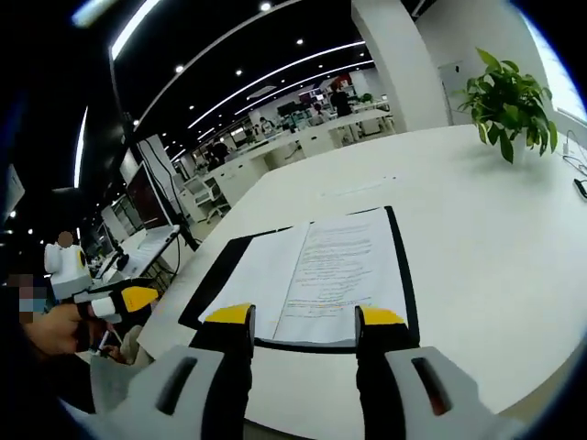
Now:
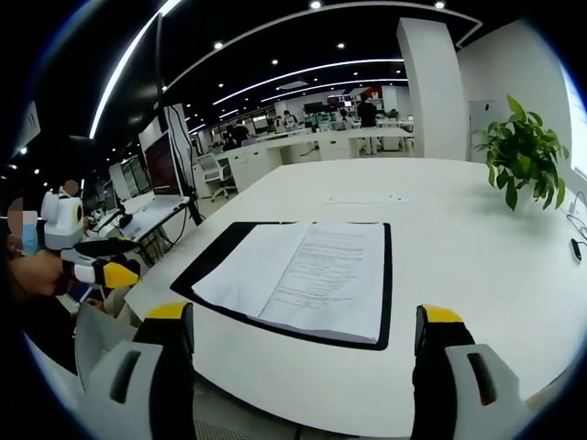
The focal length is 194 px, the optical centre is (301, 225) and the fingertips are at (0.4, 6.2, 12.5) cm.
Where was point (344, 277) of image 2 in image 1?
[356, 274]
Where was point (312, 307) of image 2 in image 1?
[328, 316]
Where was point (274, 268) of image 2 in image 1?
[279, 280]
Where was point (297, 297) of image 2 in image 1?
[310, 308]
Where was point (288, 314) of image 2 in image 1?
[304, 329]
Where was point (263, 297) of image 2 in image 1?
[274, 315]
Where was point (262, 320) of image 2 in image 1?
[278, 341]
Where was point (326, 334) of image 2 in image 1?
[350, 342]
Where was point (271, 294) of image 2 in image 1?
[282, 310]
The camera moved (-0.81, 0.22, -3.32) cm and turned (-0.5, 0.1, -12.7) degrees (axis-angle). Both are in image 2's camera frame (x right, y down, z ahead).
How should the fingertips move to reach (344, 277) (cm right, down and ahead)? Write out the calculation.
Same point in image 1: (356, 274)
Lens distortion: small
Without the rotation = (356, 274) rotated by (0.5, -0.1, 12.7) degrees = (344, 283)
Parallax in y = 283 - 277 = 6 px, too small to triangulate
Depth ≈ 32.6 cm
Right of the camera ≈ 7.6 cm
Down from the camera ≈ 9.1 cm
From the fingertips = (right, down, depth) - fingertips = (7.6, 9.1, 32.6) - (0.4, 6.2, 12.5) = (7.2, 2.9, 20.1) cm
Between the fingers? no
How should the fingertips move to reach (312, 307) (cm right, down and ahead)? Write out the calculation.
Same point in image 1: (328, 316)
Lens distortion: too large to triangulate
Depth ≈ 28.2 cm
Right of the camera ≈ 1.7 cm
Down from the camera ≈ 12.8 cm
From the fingertips = (right, down, depth) - fingertips = (1.7, 12.8, 28.2) - (0.4, 6.2, 12.5) = (1.3, 6.6, 15.7) cm
Between the fingers? no
